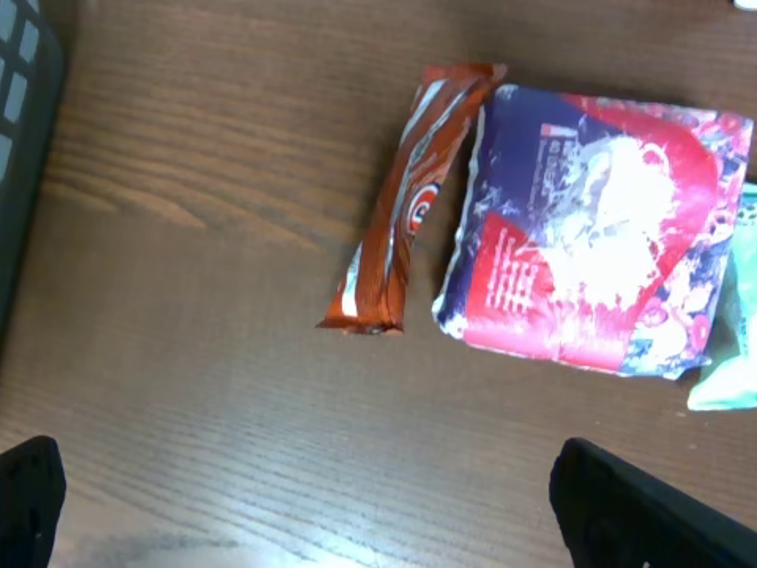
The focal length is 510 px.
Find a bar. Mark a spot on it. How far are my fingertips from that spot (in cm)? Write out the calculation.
Where the fingertips would meet: pixel (301, 467), depth ≈ 9.5 cm
Bar: pixel (409, 199), depth ≈ 29.0 cm
Forward = object depth − fingertip depth = 29.0 − 9.5 = 19.5 cm
Right of the fingertips ≈ 5.9 cm
Down from the fingertips ≈ -8.2 cm
Straight-line distance = √(forward² + right² + down²) = √(19.5² + 5.9² + (-8.2)²) = 22.0 cm
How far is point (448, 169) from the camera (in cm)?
29.3
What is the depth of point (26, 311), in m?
0.338
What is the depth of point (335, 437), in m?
0.307
